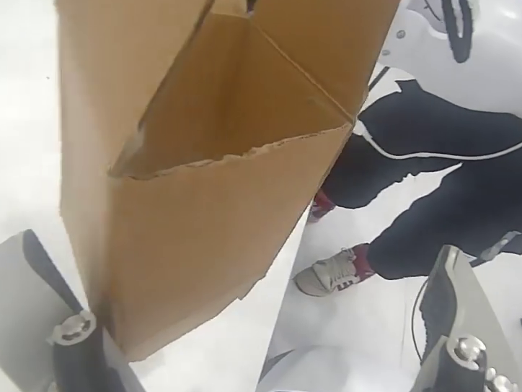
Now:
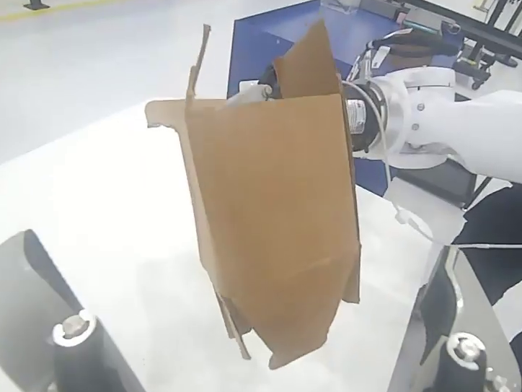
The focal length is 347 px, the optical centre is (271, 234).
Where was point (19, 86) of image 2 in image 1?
out of view
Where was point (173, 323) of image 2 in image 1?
[41, 234]
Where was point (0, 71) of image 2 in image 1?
out of view
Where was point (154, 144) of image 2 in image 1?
out of view
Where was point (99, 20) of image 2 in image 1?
out of view
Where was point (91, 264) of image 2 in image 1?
out of view
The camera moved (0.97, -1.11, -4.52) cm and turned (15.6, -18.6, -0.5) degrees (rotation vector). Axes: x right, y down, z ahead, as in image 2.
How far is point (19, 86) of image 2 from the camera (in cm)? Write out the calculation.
Same point in image 1: out of view, so can't triangulate
Depth by eye ≈ 184.7 cm
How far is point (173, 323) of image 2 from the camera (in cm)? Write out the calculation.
Same point in image 1: (41, 234)
Lens distortion: too large to triangulate
Depth by eye ≈ 37.8 cm
